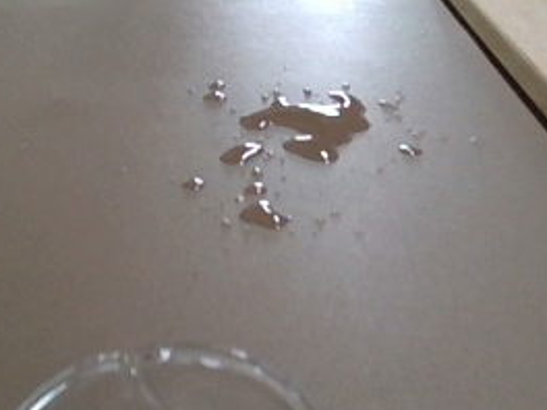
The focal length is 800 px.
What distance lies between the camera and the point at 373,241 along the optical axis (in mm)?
280

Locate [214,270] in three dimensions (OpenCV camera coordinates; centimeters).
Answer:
(-1.9, 2.1, 26.1)

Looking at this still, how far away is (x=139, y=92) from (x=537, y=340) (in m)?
0.229

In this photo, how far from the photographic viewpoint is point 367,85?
0.408 meters

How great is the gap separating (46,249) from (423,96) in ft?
0.696

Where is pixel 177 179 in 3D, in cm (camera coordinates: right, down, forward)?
(-3.8, -1.0, 31.3)

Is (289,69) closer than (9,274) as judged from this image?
No

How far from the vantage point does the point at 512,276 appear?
0.868ft

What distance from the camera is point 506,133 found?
362mm

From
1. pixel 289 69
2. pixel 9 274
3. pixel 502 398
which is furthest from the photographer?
pixel 289 69

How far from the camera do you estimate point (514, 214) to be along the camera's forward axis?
0.300 metres

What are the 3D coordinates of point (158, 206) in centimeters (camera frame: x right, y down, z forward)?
(-4.3, 0.0, 29.4)

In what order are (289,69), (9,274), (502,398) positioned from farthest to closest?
(289,69)
(9,274)
(502,398)

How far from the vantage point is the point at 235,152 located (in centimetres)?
33.5

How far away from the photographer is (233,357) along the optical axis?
22.1 centimetres

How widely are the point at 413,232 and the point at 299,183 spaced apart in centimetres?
5.2

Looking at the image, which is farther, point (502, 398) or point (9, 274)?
point (9, 274)

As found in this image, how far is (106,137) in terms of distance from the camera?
34.4 centimetres

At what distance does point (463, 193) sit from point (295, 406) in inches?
5.45

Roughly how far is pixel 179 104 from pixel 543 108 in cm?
17.0

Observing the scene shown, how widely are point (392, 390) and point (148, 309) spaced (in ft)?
0.248

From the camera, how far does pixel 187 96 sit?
0.388m
